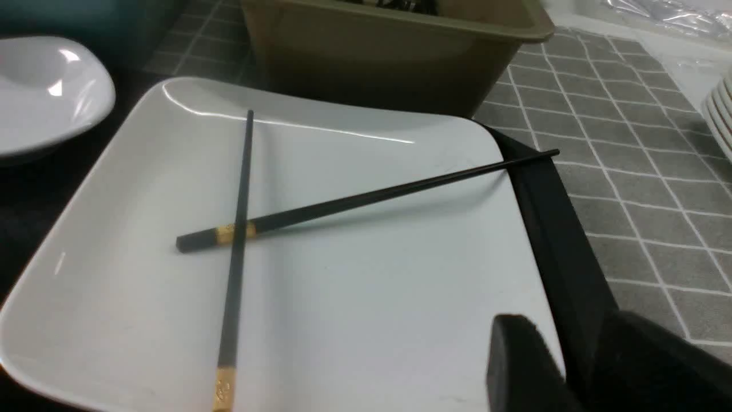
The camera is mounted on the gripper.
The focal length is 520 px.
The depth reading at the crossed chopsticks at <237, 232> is 277 mm.
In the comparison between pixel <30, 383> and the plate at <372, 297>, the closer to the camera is pixel <30, 383>.
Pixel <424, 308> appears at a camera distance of 258 mm.
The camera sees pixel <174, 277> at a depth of 251 mm.
